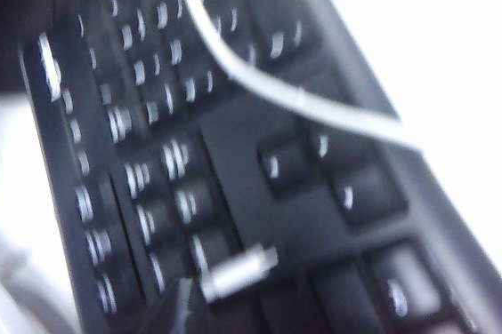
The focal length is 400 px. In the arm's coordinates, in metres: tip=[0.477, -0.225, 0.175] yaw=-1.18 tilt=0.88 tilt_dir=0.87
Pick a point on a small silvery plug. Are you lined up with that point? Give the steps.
Small silvery plug: pixel (238, 271)
Where the gripper would land if it went straight down: (271, 265)
Error right in the image ≈ -0.012 m
Error up in the image ≈ -0.002 m
Image right, in the arm's axes = (cos(yaw), sin(yaw)) = (cos(-1.18), sin(-1.18)) = (0.381, -0.925)
Image up, in the arm's axes = (-sin(yaw), cos(yaw)) = (0.925, 0.381)
Move = error right * image right + error up * image up = -0.012 * (0.381, -0.925) + (-0.002) * (0.925, 0.381) = (-0.006, 0.010) m
Target = tip + move = (0.477, -0.225) + (-0.006, 0.010) = (0.471, -0.215) m
Distance to move = sqrt((-0.006)^2 + 0.010^2) = 0.012 m
Lined up (within 0.02 m)? 0.012 < 0.02, so yes
